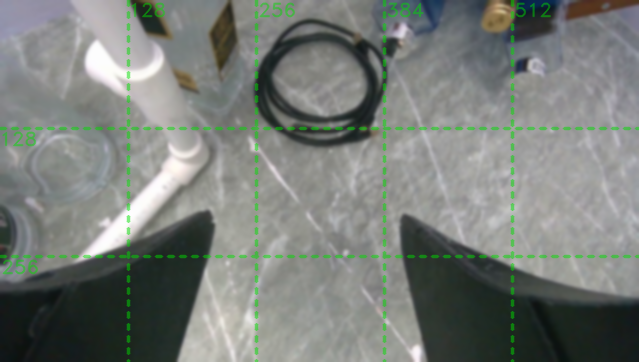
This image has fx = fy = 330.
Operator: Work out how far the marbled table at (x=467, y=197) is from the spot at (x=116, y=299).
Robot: I'd say 39.5 centimetres.
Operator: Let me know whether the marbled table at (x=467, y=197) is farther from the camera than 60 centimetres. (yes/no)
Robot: no
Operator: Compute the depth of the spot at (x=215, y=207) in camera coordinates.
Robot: 36.1 centimetres or so.
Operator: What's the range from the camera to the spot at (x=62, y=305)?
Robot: Estimated at 6.3 centimetres.
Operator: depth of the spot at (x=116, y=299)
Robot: Its depth is about 7.9 centimetres.
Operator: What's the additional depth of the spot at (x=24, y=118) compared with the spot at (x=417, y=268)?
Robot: About 15.2 centimetres further away.
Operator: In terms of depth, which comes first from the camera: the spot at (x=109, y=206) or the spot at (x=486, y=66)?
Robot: The spot at (x=109, y=206) is closer to the camera.
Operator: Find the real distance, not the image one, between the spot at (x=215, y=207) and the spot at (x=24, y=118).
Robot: About 18.1 centimetres apart.
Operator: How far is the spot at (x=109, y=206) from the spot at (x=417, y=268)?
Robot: I get 34.7 centimetres.
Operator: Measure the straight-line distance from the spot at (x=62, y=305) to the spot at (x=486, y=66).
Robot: It comes to 52.7 centimetres.
